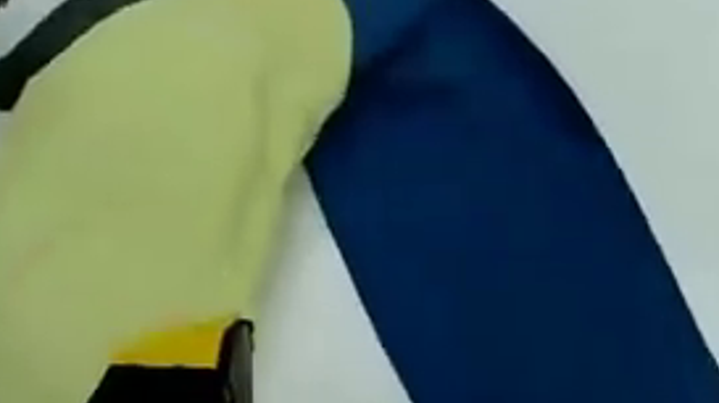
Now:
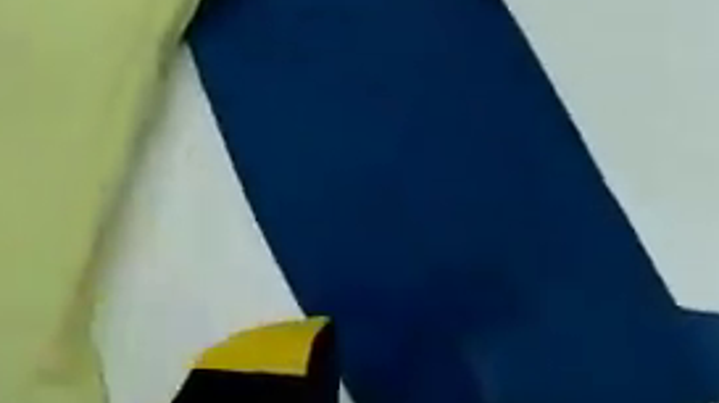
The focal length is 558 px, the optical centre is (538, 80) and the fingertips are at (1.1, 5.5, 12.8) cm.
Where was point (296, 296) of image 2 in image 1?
out of view
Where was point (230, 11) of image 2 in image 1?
[346, 138]
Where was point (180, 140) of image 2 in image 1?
[302, 263]
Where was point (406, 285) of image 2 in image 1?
out of view
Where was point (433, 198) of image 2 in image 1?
[545, 340]
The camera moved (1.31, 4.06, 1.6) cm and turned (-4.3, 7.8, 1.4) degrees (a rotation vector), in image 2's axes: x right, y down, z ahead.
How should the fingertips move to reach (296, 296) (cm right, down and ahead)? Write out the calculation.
Match in image 1: out of view, so can't triangulate
Estimated depth ≈ 14.7 cm
Right of the camera ≈ -7.3 cm
Down from the camera ≈ 6.5 cm
From the fingertips = (right, down, depth) − fingertips = (-7.3, 6.5, 14.7) − (1.1, 5.5, 12.8) = (-8.4, 1.0, 1.9) cm
Between the fingers? no
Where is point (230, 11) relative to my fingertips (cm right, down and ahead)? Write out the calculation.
Match in image 1: (346, 138)
Lens distortion: too large to triangulate
Estimated depth ≈ 21.3 cm
Right of the camera ≈ -13.3 cm
Down from the camera ≈ -3.0 cm
From the fingertips = (right, down, depth) − fingertips = (-13.3, -3.0, 21.3) − (1.1, 5.5, 12.8) = (-14.4, -8.5, 8.5) cm
Between the fingers? no
